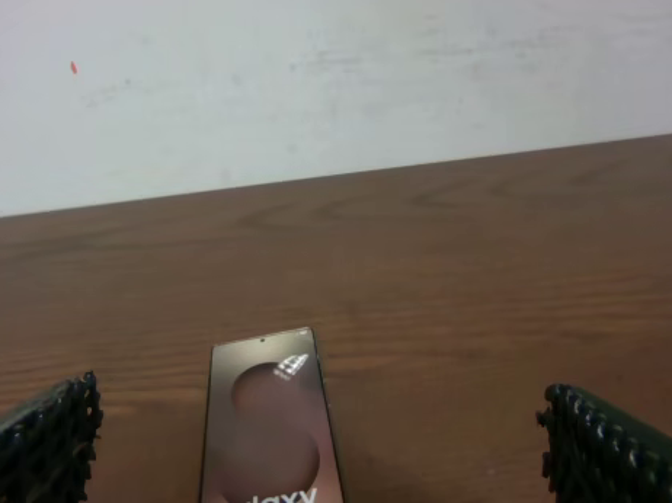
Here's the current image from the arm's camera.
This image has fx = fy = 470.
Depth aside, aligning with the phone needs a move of 0.038m left and 0.160m down.
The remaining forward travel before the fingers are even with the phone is 0.129m.
